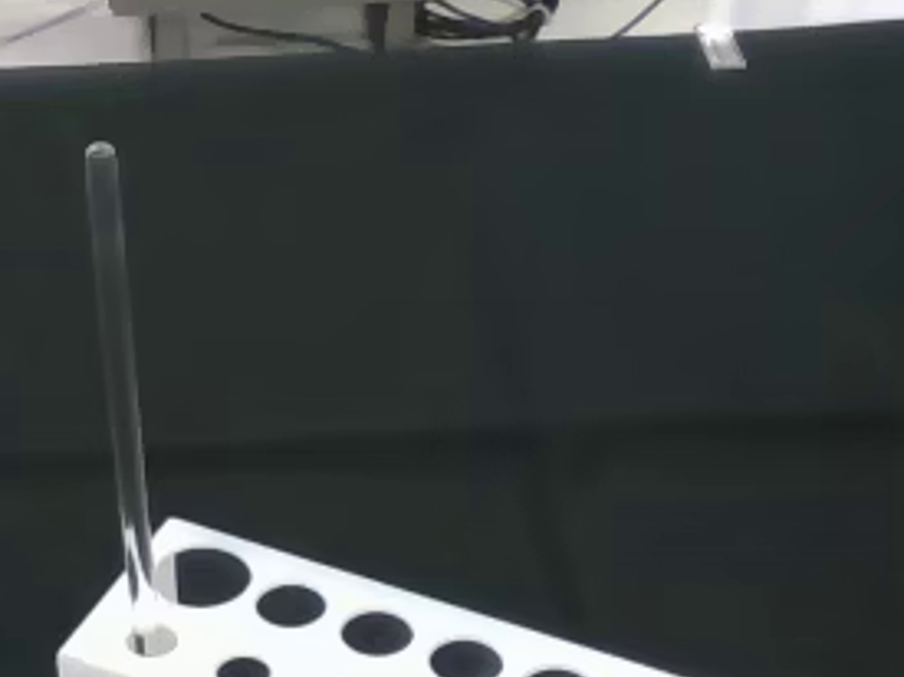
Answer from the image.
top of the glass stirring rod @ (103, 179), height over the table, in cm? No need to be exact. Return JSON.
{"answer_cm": 25}
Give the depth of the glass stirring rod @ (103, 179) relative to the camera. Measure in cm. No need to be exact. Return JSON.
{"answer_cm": 51}
